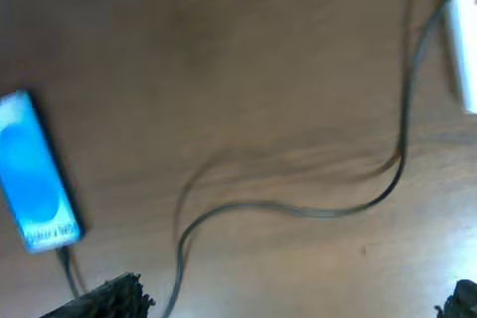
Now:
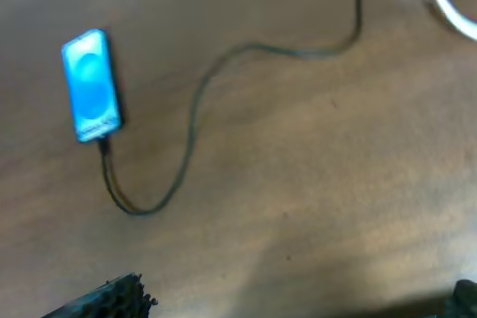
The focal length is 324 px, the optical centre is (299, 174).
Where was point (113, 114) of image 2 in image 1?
[69, 221]
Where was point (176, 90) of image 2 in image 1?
[152, 199]
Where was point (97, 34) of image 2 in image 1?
[22, 100]
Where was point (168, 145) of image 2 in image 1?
[150, 267]
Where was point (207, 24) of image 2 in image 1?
[188, 109]
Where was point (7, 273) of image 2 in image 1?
out of view
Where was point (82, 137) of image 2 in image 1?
[33, 246]
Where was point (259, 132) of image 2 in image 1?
[267, 271]
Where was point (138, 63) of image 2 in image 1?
[93, 149]
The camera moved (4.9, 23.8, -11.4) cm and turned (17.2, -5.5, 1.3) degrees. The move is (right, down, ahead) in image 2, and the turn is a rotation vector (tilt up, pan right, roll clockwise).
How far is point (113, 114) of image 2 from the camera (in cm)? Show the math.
Same point in image 1: (69, 221)
Lens distortion: small
With the camera's turn undone = (69, 221) rotated by (-17.2, 5.5, -1.3) degrees = (97, 327)
Shift in y = 327 − 114 = 213 px
Pixels from centre = 327 − 174 = 153 px
Depth = (focal length × move down − pixels from centre × move ahead) / shift = (324 × 23.8 − 153 × (-11.4)) / 213 = (7711.2 − (-1744.2)) / 213 = 9455.4 / 213 = 44.4 cm
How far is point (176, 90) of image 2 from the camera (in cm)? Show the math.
Same point in image 1: (152, 199)
Lens distortion: small
With the camera's turn undone = (152, 199) rotated by (-17.2, 5.5, -1.3) degrees = (181, 303)
Shift in y = 303 − 90 = 213 px
Pixels from centre = 303 − 174 = 129 px
Depth = (focal length × move down − pixels from centre × move ahead) / shift = (324 × 23.8 − 129 × (-11.4)) / 213 = (7711.2 − (-1470.6)) / 213 = 9181.8 / 213 = 43.1 cm
